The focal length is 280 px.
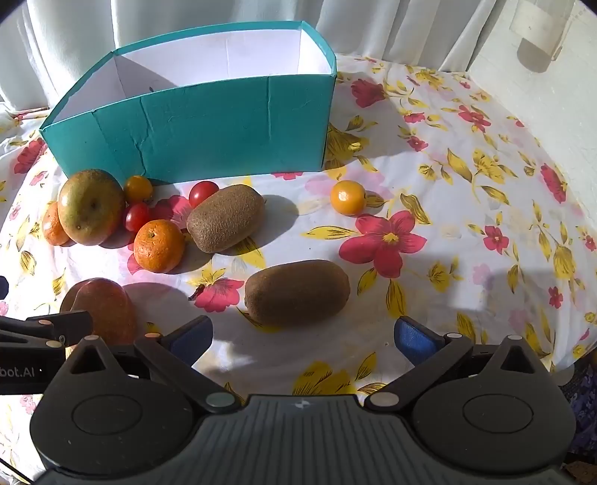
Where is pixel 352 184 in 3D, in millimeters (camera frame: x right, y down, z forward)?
(45, -60, 240)

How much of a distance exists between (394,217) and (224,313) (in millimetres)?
178

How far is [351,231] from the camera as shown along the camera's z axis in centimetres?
24.8

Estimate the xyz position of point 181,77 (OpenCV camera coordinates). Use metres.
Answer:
(-0.185, -0.269, 0.339)

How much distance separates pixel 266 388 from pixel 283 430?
150 millimetres

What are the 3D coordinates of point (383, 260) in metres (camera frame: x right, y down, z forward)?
(0.071, 0.008, 0.235)

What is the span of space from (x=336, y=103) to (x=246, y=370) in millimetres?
348

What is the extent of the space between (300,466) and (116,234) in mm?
273

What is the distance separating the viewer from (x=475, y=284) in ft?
0.755

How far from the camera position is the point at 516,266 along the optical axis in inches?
9.63

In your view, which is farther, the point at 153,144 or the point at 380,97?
the point at 380,97

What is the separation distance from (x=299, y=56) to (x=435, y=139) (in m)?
0.229

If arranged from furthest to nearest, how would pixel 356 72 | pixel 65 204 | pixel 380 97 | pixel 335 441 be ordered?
pixel 356 72
pixel 380 97
pixel 65 204
pixel 335 441

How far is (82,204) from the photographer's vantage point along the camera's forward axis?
7.12 inches

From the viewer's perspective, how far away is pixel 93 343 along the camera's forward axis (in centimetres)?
6.6

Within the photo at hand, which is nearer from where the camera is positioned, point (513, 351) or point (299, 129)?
point (513, 351)

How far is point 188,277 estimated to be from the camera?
216 mm

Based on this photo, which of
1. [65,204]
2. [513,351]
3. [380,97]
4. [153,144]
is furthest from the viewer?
[380,97]

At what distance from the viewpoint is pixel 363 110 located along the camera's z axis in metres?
0.347

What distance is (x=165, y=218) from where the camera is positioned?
244mm

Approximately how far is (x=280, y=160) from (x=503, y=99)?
547mm

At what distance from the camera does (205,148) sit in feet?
0.774

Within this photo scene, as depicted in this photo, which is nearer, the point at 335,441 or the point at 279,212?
the point at 335,441
